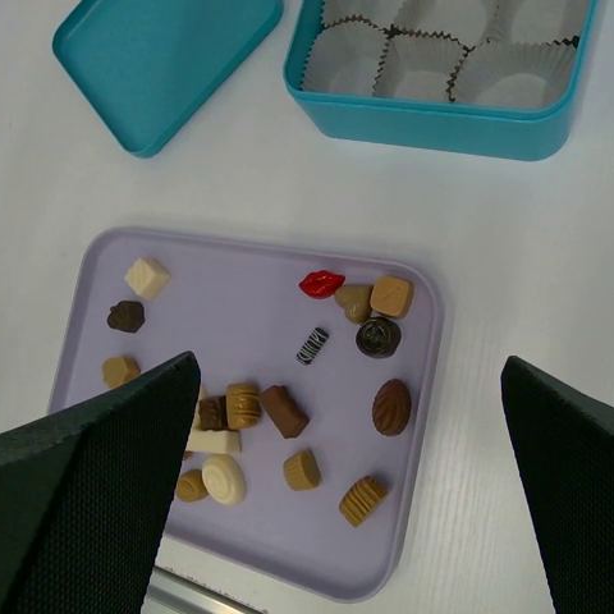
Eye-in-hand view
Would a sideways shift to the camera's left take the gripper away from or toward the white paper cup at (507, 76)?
away from
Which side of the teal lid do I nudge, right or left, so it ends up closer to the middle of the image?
left
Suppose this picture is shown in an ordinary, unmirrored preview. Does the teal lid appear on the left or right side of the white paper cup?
left
